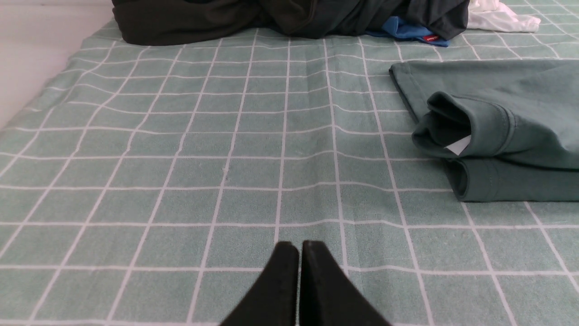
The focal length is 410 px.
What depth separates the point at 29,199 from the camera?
0.324 meters

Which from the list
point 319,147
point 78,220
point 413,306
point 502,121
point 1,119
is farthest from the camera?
point 1,119

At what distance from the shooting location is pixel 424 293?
25.0cm

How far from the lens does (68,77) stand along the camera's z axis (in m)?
0.479

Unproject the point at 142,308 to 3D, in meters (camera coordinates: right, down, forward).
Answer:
(-0.089, 0.085, 0.247)

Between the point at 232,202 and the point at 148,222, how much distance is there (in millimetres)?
63

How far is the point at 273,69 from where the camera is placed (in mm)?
495

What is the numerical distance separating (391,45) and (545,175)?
0.973 feet

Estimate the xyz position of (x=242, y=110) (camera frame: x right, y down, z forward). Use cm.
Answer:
(-5.0, -5.9, 42.3)

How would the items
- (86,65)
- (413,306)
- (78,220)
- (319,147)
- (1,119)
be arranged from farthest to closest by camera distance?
(86,65), (1,119), (319,147), (78,220), (413,306)

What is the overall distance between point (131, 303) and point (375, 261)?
155mm

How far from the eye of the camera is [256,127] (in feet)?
1.303

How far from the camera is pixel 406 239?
283mm

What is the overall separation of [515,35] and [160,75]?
465 mm

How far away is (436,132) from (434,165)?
0.031 metres

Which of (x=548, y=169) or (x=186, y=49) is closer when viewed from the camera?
(x=548, y=169)

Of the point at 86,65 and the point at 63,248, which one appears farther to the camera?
the point at 86,65

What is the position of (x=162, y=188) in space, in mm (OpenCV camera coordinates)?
(-104, 17, 331)

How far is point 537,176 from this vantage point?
0.297 metres

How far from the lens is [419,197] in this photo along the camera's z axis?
316 millimetres

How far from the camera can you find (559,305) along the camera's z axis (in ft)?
0.795

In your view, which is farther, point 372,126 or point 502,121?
point 372,126

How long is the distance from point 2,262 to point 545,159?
378 millimetres
